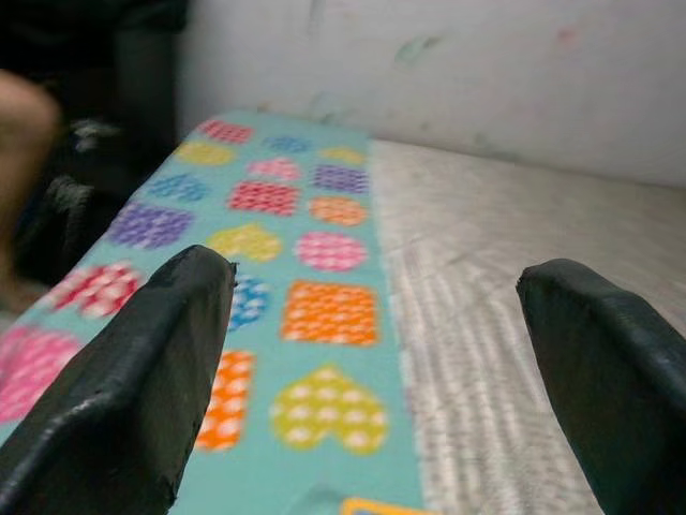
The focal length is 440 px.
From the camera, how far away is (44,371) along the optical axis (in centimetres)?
46.9

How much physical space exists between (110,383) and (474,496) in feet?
1.523

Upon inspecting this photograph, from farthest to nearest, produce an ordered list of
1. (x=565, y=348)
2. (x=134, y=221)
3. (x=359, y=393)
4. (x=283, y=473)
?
(x=134, y=221), (x=359, y=393), (x=283, y=473), (x=565, y=348)

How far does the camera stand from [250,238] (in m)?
0.764

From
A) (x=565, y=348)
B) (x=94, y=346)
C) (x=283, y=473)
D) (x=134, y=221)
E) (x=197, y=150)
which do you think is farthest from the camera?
(x=197, y=150)

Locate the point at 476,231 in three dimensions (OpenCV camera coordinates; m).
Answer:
(0.285, -0.048, 0.940)

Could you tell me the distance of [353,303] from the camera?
66.3 cm

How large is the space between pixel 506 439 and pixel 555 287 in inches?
18.80

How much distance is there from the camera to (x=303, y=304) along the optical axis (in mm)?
642

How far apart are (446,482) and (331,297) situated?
0.303m

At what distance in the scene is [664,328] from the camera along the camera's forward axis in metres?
0.066

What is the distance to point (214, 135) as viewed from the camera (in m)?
1.113

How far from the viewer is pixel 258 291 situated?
2.133 ft

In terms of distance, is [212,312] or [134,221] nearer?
[212,312]

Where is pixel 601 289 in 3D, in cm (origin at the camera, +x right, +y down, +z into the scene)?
(4.6, 0.6, 7.8)

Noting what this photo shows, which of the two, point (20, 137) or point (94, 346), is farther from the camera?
point (20, 137)

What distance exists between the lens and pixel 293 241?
2.561ft

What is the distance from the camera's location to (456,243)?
0.881 m

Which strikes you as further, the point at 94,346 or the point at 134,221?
the point at 134,221

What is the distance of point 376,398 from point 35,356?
0.383 meters

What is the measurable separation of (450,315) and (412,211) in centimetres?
35.2

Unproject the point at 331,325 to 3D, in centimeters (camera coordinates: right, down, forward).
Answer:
(-1.6, 10.0, 61.0)

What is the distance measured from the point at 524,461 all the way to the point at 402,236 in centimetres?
47.6
